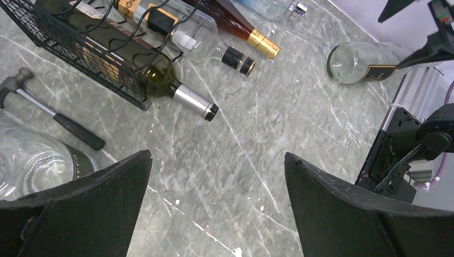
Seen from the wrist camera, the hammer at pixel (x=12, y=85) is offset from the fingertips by 12.1 inches to the left.
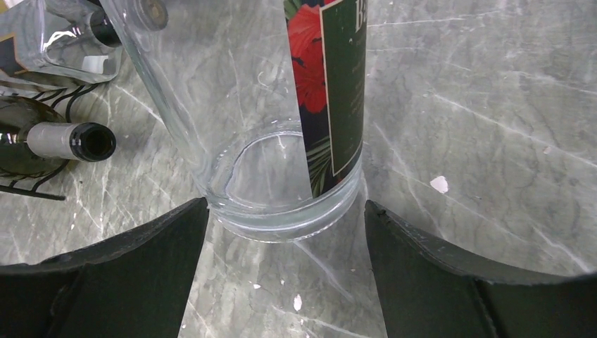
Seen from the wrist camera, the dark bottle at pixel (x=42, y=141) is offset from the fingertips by 7.4 inches to the left.
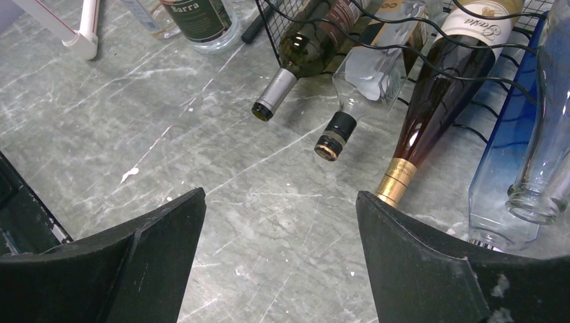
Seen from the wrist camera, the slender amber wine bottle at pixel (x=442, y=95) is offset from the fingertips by 7.0 inches to the right.
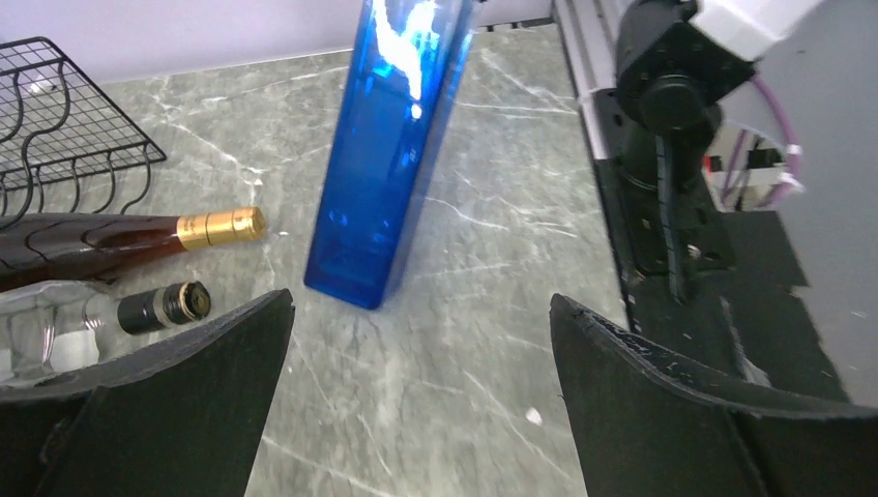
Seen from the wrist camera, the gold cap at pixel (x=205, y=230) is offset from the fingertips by 7.2 inches to the left.
